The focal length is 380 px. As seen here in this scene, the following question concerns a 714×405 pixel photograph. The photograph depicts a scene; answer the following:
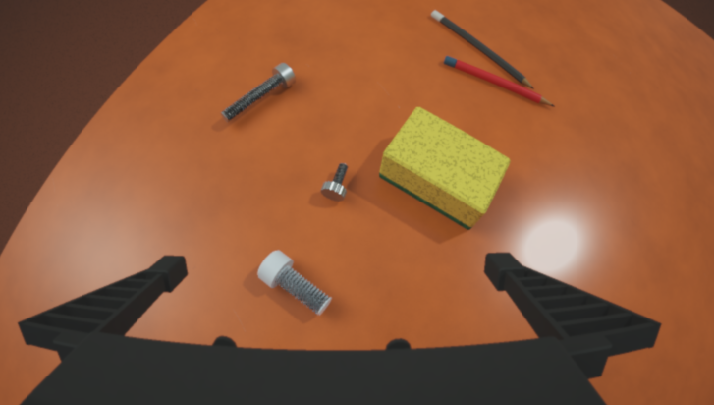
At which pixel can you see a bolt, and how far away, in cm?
(335, 187), 28.5 cm

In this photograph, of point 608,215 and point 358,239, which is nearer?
point 358,239

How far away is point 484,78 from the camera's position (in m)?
0.36

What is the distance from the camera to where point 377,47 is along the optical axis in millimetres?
374

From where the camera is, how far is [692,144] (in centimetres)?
36.0

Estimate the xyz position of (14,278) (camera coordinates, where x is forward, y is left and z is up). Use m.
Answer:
(0.254, 0.323, -0.068)

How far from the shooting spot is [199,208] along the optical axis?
0.29 m

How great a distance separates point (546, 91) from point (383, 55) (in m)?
0.18

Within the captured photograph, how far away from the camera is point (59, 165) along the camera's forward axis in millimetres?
303

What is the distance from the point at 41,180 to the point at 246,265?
1.53 metres

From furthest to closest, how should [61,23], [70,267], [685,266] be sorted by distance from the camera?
[61,23], [685,266], [70,267]

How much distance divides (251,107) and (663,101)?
20.03 inches

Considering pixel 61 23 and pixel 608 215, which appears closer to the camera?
pixel 608 215

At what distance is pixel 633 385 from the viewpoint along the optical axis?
24.4 centimetres

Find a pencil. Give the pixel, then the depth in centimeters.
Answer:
(481,48), 37.6 centimeters

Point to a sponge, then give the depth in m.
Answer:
(443,168), 0.274 m

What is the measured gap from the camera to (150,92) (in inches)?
13.40

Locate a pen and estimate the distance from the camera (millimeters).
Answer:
[496, 80], 355 millimeters

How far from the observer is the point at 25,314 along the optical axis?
0.795 feet

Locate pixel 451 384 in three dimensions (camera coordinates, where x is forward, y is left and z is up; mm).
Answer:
(54, -15, -28)

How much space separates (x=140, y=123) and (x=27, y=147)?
1.58 m
